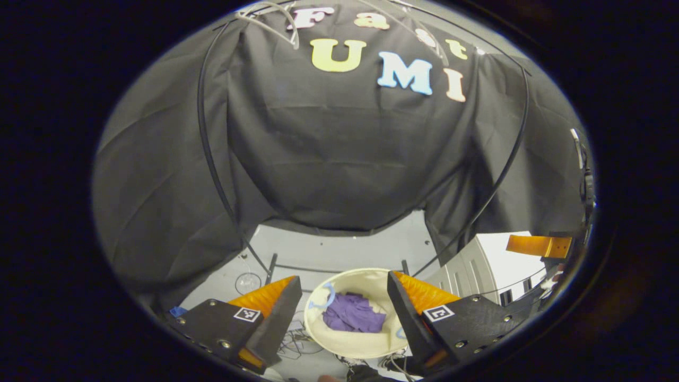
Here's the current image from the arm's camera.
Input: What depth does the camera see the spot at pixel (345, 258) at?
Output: 111.0 centimeters.
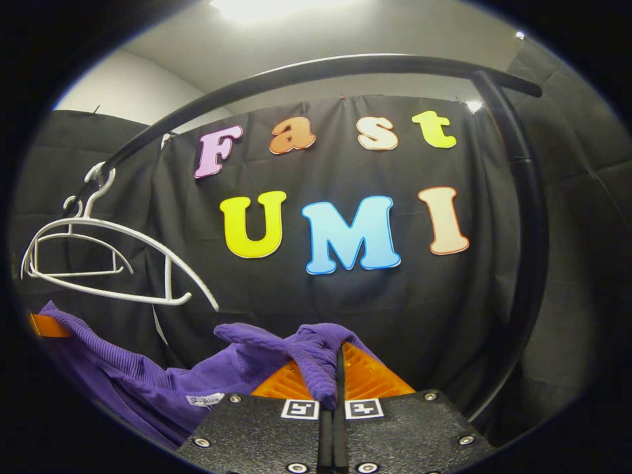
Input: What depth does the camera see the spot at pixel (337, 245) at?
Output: 83.5 centimeters.
